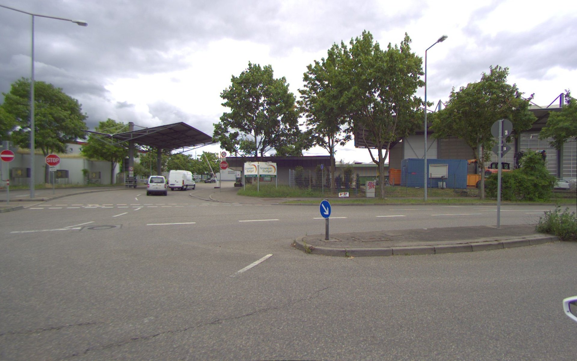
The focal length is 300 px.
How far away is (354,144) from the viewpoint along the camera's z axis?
69.7 metres

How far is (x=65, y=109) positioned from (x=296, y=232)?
4175cm

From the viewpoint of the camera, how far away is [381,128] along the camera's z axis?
84.8 ft

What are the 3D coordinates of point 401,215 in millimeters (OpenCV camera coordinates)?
(4599, 1316, 12248)

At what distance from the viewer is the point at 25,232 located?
7.37 metres

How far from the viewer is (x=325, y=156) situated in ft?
111

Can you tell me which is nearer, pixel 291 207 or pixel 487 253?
pixel 487 253

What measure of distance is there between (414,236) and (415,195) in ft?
61.4

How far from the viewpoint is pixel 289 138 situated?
30523mm

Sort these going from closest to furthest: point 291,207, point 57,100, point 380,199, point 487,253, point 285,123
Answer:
1. point 487,253
2. point 291,207
3. point 380,199
4. point 285,123
5. point 57,100

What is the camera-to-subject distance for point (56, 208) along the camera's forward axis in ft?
41.6

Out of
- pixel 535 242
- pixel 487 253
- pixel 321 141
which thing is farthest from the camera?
pixel 321 141

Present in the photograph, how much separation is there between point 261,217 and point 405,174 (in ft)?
67.7

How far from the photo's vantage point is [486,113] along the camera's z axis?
23.2 metres

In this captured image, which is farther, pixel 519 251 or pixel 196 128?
pixel 196 128

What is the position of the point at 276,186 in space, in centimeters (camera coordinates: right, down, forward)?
(-128, 33, 2650)

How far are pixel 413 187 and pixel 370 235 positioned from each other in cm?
2518

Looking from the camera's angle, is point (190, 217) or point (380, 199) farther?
point (380, 199)

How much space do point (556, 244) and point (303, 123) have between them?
77.0ft

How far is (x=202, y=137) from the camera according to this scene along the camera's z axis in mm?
50130

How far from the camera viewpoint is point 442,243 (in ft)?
21.3

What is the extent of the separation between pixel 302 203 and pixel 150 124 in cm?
2753

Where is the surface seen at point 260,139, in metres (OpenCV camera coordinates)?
(-3.30, -4.52, 32.37)
